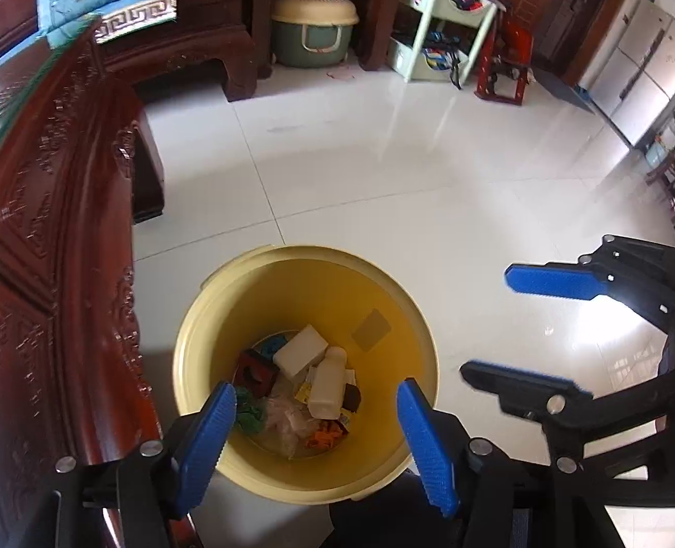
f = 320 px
What's the camera depth reading for pixel x=252, y=532 (m)? Just the number. 0.407
Estimate the camera's range to pixel x=550, y=239. Measure in m. Just the number. 0.874
From where the camera stands, is pixel x=304, y=213 or pixel x=217, y=311 closer? pixel x=217, y=311
Which one is farther, camera-wise: pixel x=110, y=353 or pixel x=197, y=122? pixel x=197, y=122
Estimate depth: pixel x=408, y=86. Measure in m. Just the number. 1.149
